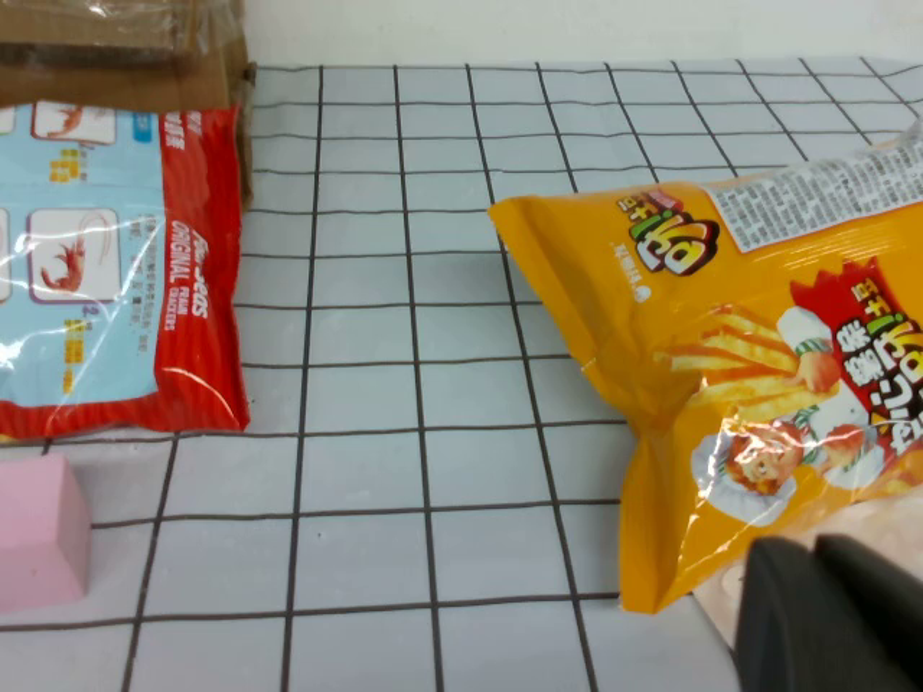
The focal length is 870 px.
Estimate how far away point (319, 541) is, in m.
0.320
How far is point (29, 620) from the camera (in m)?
0.291
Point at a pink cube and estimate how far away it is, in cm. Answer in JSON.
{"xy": [43, 505], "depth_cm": 28.2}
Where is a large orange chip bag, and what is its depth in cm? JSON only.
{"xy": [742, 313], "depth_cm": 30.7}
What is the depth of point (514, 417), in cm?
37.1
